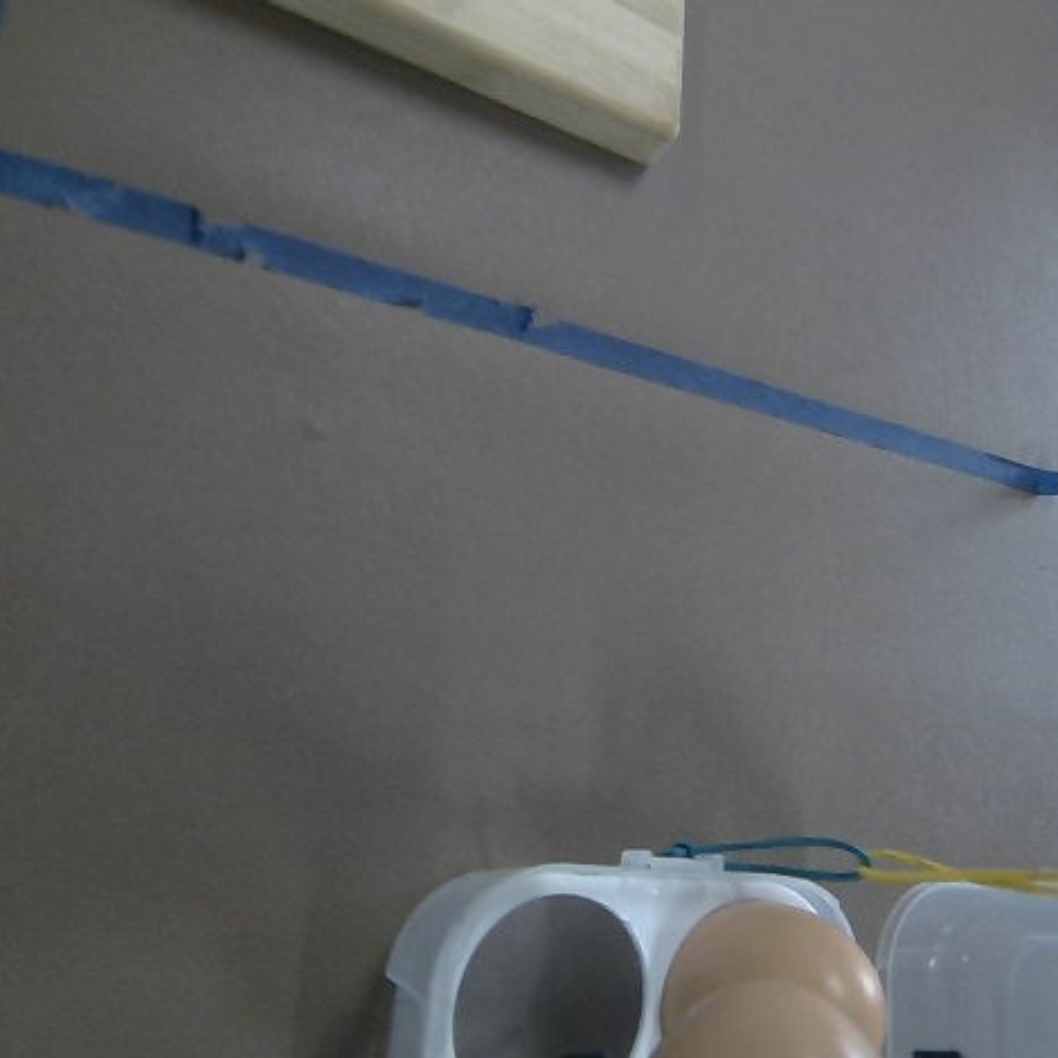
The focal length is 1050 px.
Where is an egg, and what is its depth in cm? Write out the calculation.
Location: (743, 944)
Edges: (672, 965), (877, 978)
Size in pixels = sqrt((877 - 672)^2 + (978 - 965)^2) = 205 px
Physical size ≈ 4.3 cm
Distance from the camera = focal length * physical size / size in pixels = 1050 * 4.3 / 205 = 22.0 cm
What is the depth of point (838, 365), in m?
0.341
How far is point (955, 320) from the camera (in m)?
0.381
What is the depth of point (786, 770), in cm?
29.1
